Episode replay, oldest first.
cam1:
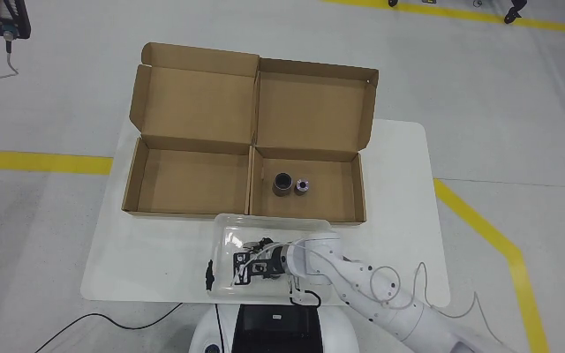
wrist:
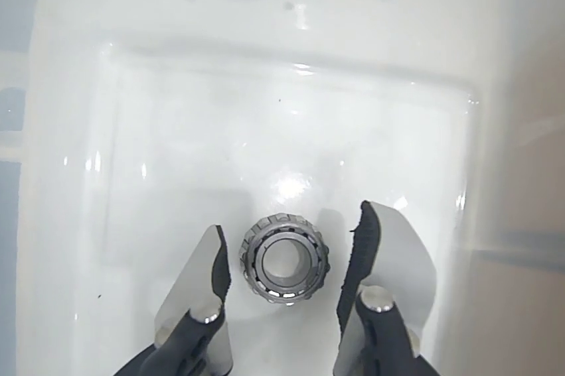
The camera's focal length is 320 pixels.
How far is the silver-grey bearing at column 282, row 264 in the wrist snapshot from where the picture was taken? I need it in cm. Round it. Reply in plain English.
Judging by eye, the silver-grey bearing at column 282, row 264 in the wrist snapshot is 14 cm from the camera.

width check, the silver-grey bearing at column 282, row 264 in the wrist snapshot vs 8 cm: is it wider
No

